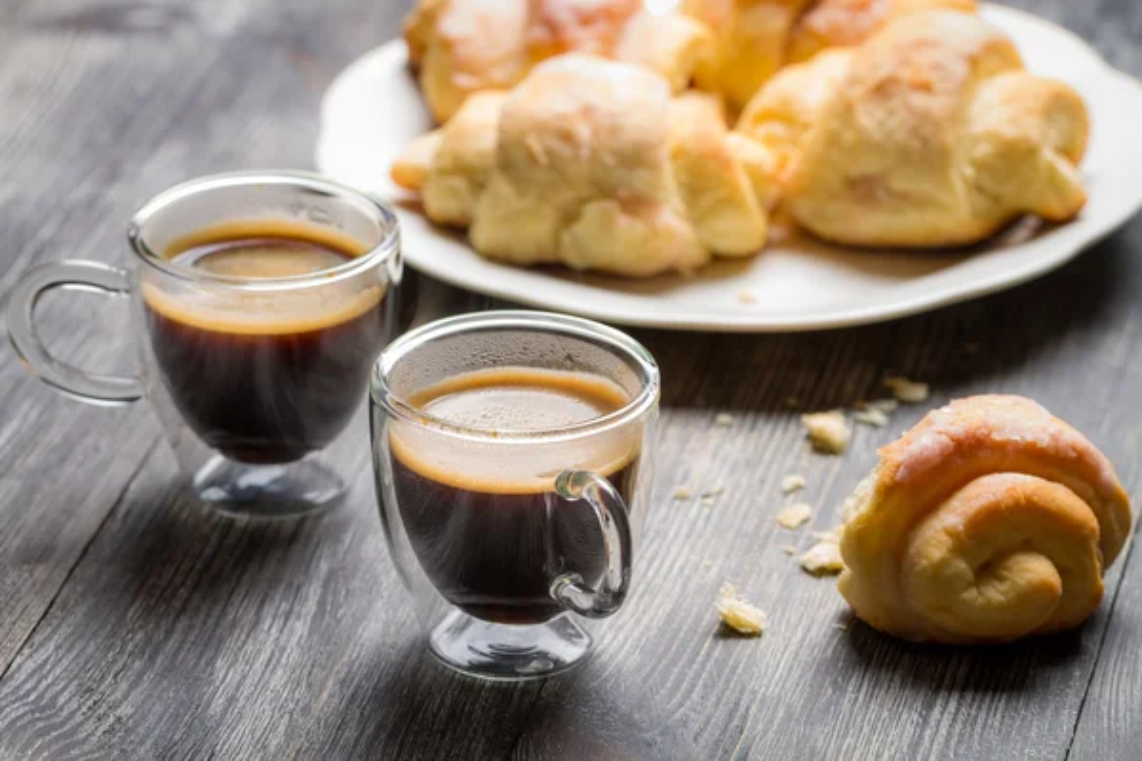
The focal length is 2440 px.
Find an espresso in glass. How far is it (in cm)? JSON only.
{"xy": [507, 508], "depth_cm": 50.3}
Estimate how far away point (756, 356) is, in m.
0.668
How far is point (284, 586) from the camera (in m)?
0.560
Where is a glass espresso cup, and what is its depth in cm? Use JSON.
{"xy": [512, 480], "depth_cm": 50.1}
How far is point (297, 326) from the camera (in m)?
0.564
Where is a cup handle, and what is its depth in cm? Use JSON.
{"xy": [611, 546], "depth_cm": 49.8}
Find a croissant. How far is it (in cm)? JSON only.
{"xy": [594, 172], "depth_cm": 68.5}
